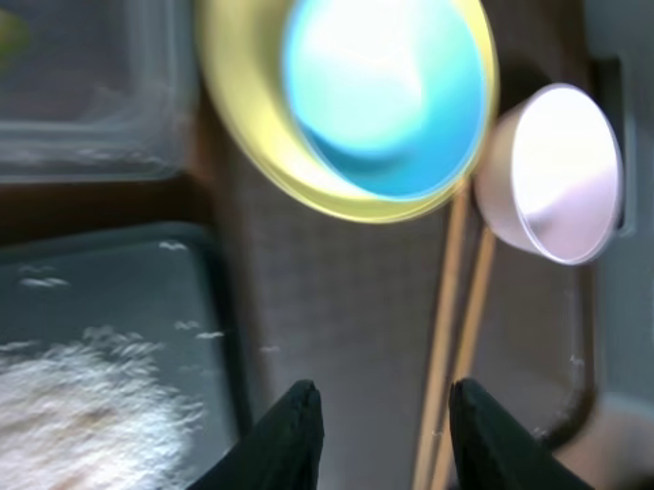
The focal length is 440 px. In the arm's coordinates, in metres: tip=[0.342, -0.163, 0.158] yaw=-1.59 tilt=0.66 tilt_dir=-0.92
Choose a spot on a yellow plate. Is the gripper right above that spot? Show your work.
Yellow plate: at (239, 22)
Spot straight below the gripper: (214, 289)
Error right in the picture ~ 0.010 m
Error up in the picture ~ 0.140 m
Picture right, in the arm's axes = (cos(yaw), sin(yaw)) = (cos(-1.59), sin(-1.59)) = (-0.019, -1.000)
Picture up, in the arm's axes = (-sin(yaw), cos(yaw)) = (1.000, -0.019)
Move = error right * picture right + error up * picture up = 0.010 * (-0.019, -1.000) + 0.140 * (1.000, -0.019) = (0.140, -0.013) m
Goal = tip + move = (0.342, -0.163) + (0.140, -0.013) = (0.482, -0.176) m
Distance to move = sqrt(0.140**2 + (-0.013)**2) = 0.141 m
Lined up (within 0.02 m)? 0.141 >= 0.02, so no
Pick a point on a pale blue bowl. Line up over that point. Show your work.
Pale blue bowl: at (382, 63)
Spot straight below the gripper: (214, 289)
Error right in the picture ~ 0.101 m
Error up in the picture ~ 0.138 m
Picture right, in the arm's axes = (cos(yaw), sin(yaw)) = (cos(-1.59), sin(-1.59)) = (-0.019, -1.000)
Picture up, in the arm's axes = (-sin(yaw), cos(yaw)) = (1.000, -0.019)
Move = error right * picture right + error up * picture up = 0.101 * (-0.019, -1.000) + 0.138 * (1.000, -0.019) = (0.136, -0.104) m
Goal = tip + move = (0.342, -0.163) + (0.136, -0.104) = (0.478, -0.267) m
Distance to move = sqrt(0.136**2 + (-0.104)**2) = 0.171 m
Lined up already (within 0.02 m)? 0.171 >= 0.02, so no
